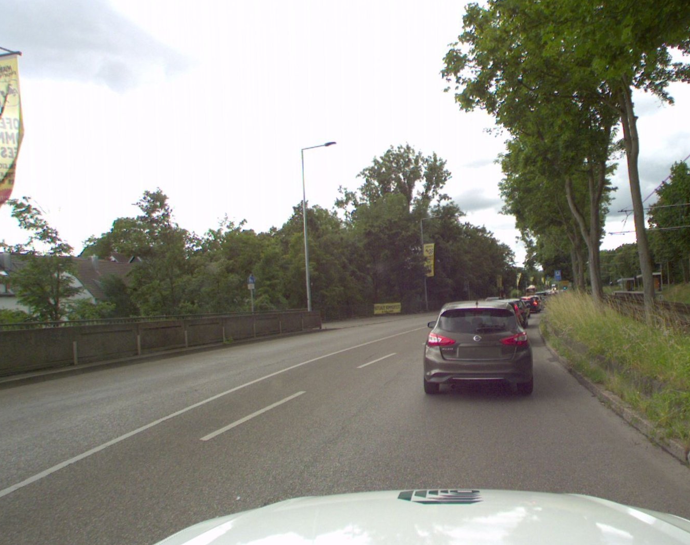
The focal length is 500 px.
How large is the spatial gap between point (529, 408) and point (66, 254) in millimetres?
21496

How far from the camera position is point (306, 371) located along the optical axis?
1115 cm

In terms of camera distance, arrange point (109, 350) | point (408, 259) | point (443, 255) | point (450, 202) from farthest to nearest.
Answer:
point (450, 202)
point (443, 255)
point (408, 259)
point (109, 350)

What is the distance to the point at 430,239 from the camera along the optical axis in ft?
191

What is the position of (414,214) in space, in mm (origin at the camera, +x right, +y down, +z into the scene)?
(8784, -7015, 60599)

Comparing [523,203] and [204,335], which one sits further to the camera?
[523,203]

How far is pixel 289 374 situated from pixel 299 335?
41.4 feet

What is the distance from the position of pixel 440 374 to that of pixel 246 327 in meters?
13.8

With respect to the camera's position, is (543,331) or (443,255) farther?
(443,255)

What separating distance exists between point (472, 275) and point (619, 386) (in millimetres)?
60407

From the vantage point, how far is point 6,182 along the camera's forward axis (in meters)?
13.4

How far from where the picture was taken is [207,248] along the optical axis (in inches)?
1611

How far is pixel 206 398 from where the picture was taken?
8.44 m

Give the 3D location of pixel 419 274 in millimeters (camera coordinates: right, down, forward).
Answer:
(8217, 218, 53021)

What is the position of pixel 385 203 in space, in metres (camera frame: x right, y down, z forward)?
(5.25, -8.09, 59.87)

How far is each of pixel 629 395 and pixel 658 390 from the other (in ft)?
3.19

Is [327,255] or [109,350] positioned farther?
[327,255]

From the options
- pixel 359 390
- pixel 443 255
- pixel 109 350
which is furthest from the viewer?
pixel 443 255

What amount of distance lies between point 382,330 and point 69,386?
1595 centimetres

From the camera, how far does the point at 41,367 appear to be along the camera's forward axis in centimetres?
1196

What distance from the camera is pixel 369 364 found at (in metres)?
12.0

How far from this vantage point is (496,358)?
287 inches

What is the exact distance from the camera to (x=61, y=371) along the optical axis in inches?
465
